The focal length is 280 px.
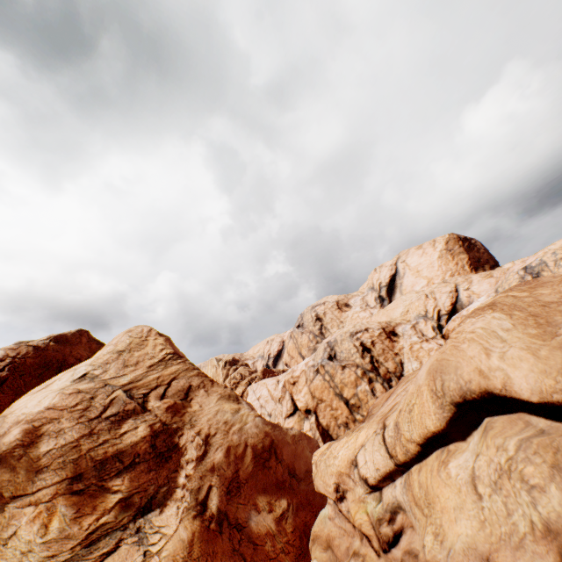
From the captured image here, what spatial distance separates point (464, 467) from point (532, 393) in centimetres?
341

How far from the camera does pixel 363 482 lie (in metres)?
12.9

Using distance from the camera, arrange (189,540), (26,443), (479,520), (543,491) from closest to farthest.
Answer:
(543,491), (479,520), (189,540), (26,443)

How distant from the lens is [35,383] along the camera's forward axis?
38312 mm

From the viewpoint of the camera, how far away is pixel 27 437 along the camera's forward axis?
19.6 metres

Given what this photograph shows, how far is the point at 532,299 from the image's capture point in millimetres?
8797

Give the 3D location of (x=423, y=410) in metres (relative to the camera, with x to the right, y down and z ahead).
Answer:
(5.22, 4.74, 10.27)

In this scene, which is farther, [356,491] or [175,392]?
[175,392]

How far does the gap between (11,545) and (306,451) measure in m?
19.0

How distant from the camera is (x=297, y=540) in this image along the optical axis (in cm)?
1934

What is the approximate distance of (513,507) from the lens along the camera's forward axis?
24.8 feet

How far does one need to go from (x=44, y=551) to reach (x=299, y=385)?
1422 inches

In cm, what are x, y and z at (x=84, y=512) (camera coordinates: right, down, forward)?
(-1236, 1458, 1770)

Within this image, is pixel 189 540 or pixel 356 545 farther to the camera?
pixel 189 540

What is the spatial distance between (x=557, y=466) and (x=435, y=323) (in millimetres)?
41226

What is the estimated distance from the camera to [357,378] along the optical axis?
4128 cm

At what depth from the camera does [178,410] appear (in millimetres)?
24422

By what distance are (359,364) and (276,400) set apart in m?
26.4

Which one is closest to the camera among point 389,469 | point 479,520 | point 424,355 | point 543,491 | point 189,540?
point 543,491

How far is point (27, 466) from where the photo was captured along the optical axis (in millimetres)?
18594

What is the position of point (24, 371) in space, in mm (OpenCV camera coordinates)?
(-34963, 12252, 38250)

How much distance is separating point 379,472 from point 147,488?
53.7 feet

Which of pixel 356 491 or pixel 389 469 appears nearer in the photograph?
pixel 389 469
